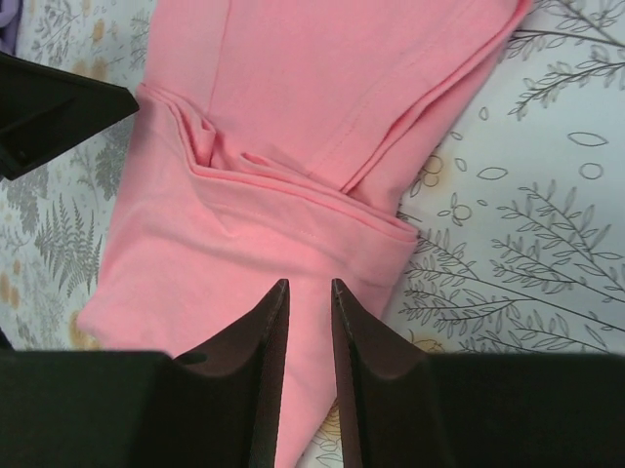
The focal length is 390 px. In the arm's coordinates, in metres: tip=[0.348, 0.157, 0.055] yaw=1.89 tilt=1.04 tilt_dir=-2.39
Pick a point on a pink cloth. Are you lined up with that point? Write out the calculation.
Pink cloth: pixel (291, 116)
Spot straight below the gripper: (359, 280)
Error right in the picture: about -0.036 m
Error up in the picture: about 0.083 m
Picture right, in the arm's axes = (cos(yaw), sin(yaw)) = (cos(1.89), sin(1.89)) = (-0.314, 0.949)
Picture up, in the arm's axes = (-sin(yaw), cos(yaw)) = (-0.949, -0.314)
Move = error right * picture right + error up * picture up = -0.036 * (-0.314, 0.949) + 0.083 * (-0.949, -0.314) = (-0.067, -0.060) m
Target = tip + move = (0.348, 0.157) + (-0.067, -0.060) = (0.281, 0.097) m
Length of the move = sqrt((-0.067)^2 + (-0.060)^2) = 0.090 m
Lined up (within 0.02 m)? 0.090 >= 0.02, so no
